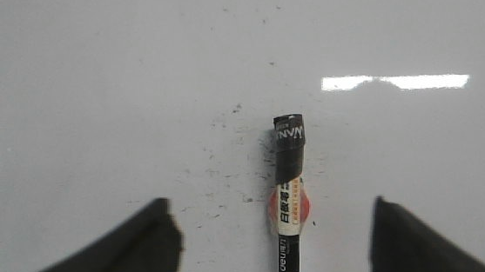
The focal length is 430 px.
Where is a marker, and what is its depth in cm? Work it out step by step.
Pixel: (287, 221)
Endpoints: (269, 215), (308, 215)
Span in the image = 308 - 269 = 39 px
True span ≈ 2.8 cm
Depth = focal length × true span / span in the image = 430 × 2.8 / 39 = 30.9 cm
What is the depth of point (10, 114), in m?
0.31
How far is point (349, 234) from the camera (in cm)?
31.5
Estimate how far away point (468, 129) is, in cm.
30.5
